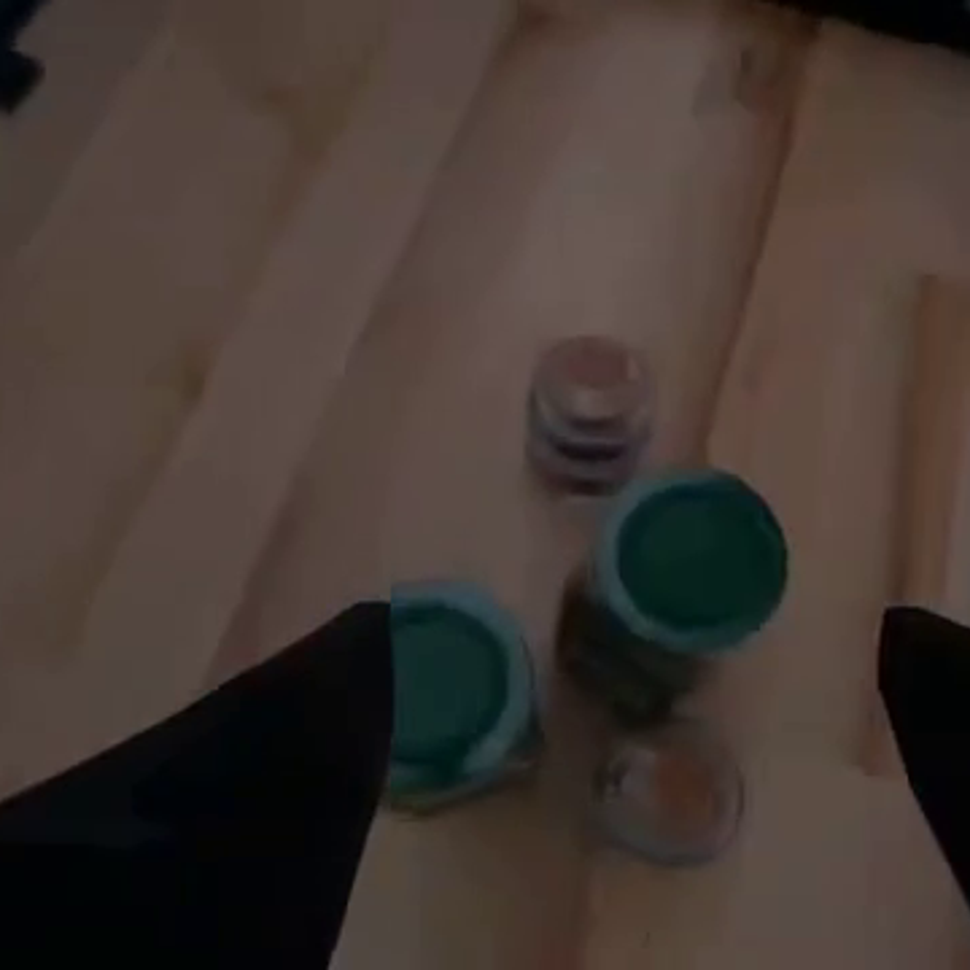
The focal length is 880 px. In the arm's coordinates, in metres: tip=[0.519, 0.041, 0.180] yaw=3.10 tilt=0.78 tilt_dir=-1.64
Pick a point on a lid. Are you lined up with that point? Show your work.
Lid: at (691, 540)
Spot straight below the gripper: (582, 784)
Gap right in the image ≈ 0.019 m
Gap up in the image ≈ 0.043 m
Image right, in the arm's axes = (cos(yaw), sin(yaw)) = (cos(3.10), sin(3.10)) = (-0.999, 0.042)
Image up, in the arm's axes = (-sin(yaw), cos(yaw)) = (-0.042, -0.999)
Move = gap right · image right + gap up · image up = 0.019 · (-0.999, 0.042) + 0.043 · (-0.042, -0.999) = (-0.021, -0.042) m
New position = tip + move = (0.519, 0.041) + (-0.021, -0.042) = (0.498, -0.001) m
Distance to move = √((-0.021)² + (-0.042)²) = 0.047 m
Lined up (within 0.02 m)? 0.047 ≥ 0.02, so no
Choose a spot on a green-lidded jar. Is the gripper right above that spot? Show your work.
Green-lidded jar: at (464, 745)
Spot straight below the gripper: (582, 784)
Gap right in the image ≈ -0.029 m
Gap up in the image ≈ -0.002 m
Image right, in the arm's axes = (cos(yaw), sin(yaw)) = (cos(3.10), sin(3.10)) = (-0.999, 0.042)
Image up, in the arm's axes = (-sin(yaw), cos(yaw)) = (-0.042, -0.999)
Move = gap right · image right + gap up · image up = -0.029 · (-0.999, 0.042) + (-0.002) · (-0.042, -0.999) = (0.029, 0.001) m
New position = tip + move = (0.519, 0.041) + (0.029, 0.001) = (0.548, 0.042) m
Distance to move = √(0.029² + 0.001²) = 0.029 m
Lined up (within 0.02 m)? 0.029 ≥ 0.02, so no
